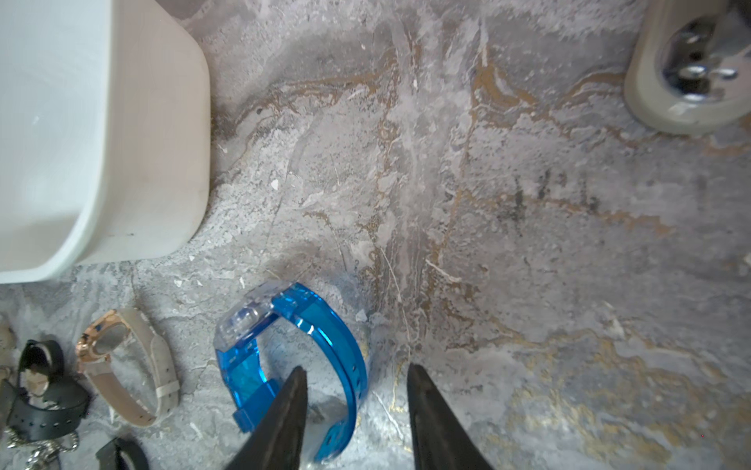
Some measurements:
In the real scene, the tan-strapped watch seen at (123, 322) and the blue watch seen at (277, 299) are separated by 5.6 in, point to point.
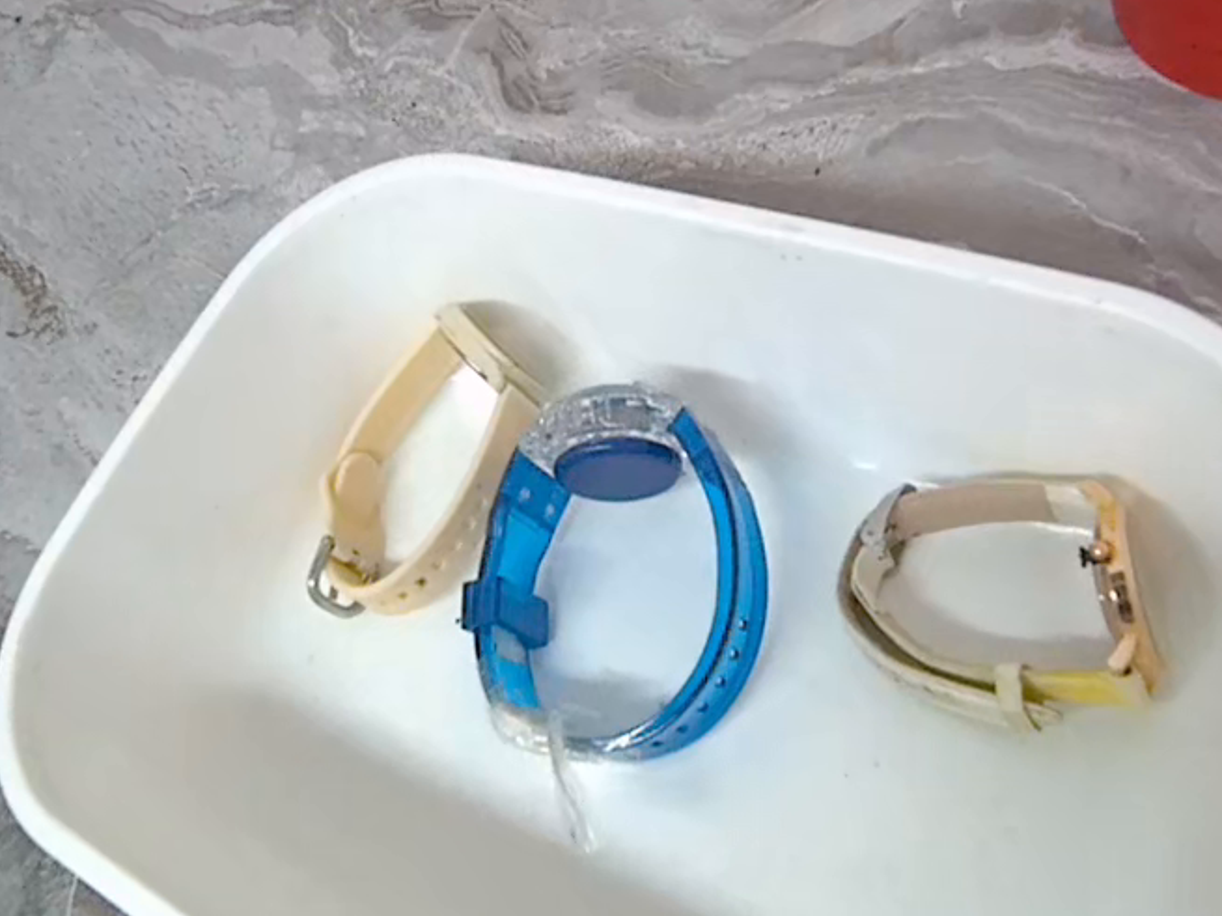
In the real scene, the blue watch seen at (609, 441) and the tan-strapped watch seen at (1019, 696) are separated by 4.1 in, point to point.
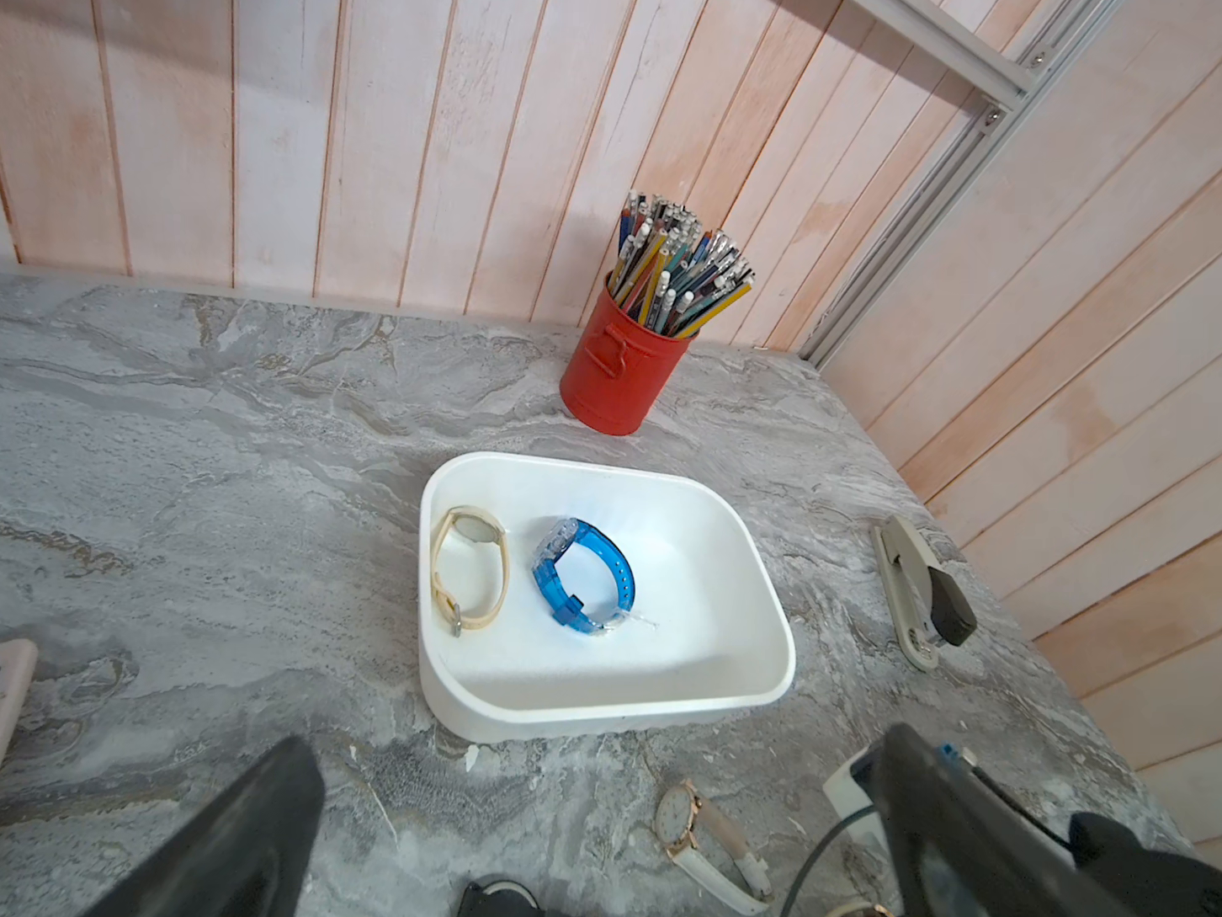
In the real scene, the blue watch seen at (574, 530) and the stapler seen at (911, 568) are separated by 14.0 in, point to point.
